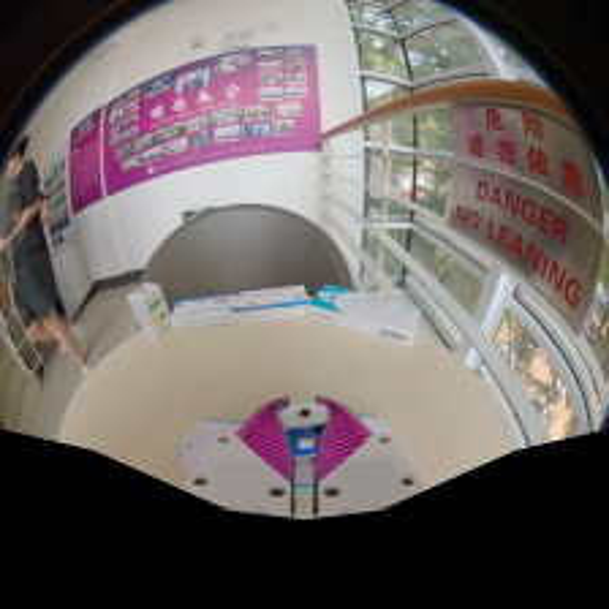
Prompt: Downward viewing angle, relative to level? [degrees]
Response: 35 deg

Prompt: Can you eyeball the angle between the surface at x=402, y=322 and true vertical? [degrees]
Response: 85 deg

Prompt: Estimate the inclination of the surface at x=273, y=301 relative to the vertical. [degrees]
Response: 87 deg

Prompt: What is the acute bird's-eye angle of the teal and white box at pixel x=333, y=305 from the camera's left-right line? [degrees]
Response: 26 deg

